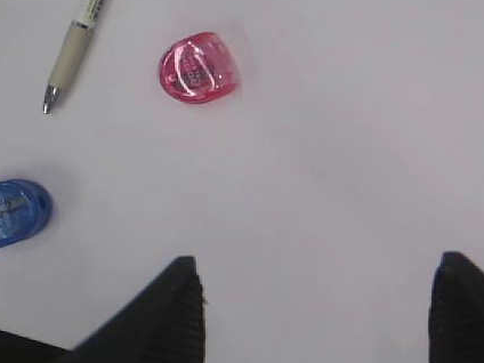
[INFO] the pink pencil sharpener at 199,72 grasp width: 42 millimetres
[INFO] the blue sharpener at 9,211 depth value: 313 millimetres
